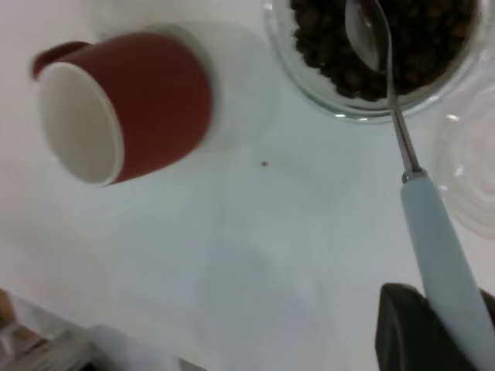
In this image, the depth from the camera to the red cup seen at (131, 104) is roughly 27.2cm.
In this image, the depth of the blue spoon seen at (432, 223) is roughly 11.5cm.
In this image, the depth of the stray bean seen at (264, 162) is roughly 33.1cm.
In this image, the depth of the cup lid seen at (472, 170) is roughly 25.5cm.
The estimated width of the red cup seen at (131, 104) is 11.2cm.
